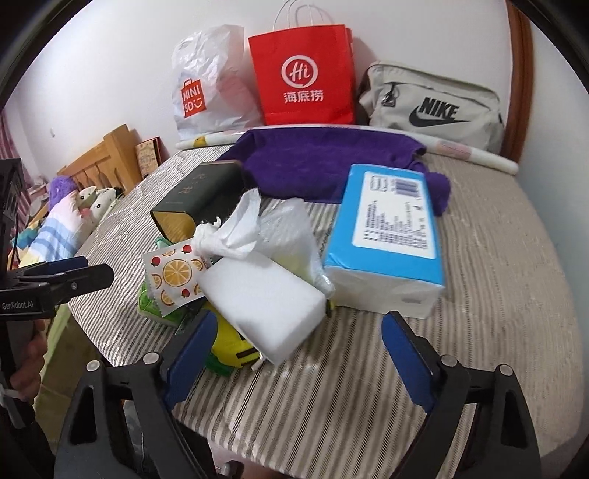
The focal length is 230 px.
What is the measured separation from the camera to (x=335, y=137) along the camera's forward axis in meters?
0.41

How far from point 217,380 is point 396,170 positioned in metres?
0.28

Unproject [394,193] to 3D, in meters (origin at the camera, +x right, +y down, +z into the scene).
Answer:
(0.090, -0.054, 0.198)

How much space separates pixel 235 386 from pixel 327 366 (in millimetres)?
77

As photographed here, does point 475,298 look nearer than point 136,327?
Yes

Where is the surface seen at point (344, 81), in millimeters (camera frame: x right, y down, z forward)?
(100, -375, 393)

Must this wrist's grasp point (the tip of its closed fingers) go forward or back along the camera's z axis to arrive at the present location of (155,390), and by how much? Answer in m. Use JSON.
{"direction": "back", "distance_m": 0.079}

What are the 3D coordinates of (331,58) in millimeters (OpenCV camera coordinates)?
(70, -416, 357)

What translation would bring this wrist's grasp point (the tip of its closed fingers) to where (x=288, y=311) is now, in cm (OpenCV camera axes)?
(-0.7, -0.1, 0.1)

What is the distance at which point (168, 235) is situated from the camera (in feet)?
0.85

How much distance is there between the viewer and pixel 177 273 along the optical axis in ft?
0.58

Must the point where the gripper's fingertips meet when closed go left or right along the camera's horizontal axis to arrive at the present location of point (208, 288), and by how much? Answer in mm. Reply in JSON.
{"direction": "left", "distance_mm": 64}

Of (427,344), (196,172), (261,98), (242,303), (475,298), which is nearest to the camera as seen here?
(427,344)

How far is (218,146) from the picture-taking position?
0.52 m

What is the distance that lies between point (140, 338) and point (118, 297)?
8.6 cm

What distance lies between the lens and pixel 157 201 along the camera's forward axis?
1.223 feet

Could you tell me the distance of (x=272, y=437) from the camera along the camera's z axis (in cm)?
12.4

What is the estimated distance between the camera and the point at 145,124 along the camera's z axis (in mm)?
694

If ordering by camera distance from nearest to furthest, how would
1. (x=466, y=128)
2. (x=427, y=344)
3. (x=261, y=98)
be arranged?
(x=427, y=344), (x=466, y=128), (x=261, y=98)

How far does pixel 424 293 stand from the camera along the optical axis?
0.14 m

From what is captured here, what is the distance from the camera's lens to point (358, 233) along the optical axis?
168mm

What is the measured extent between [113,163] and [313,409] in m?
1.21

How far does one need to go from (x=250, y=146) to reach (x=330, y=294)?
38.2cm

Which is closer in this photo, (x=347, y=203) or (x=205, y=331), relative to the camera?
(x=205, y=331)

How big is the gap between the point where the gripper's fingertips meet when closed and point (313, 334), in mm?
62

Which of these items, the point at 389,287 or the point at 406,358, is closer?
the point at 406,358

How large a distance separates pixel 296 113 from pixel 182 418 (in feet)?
1.97
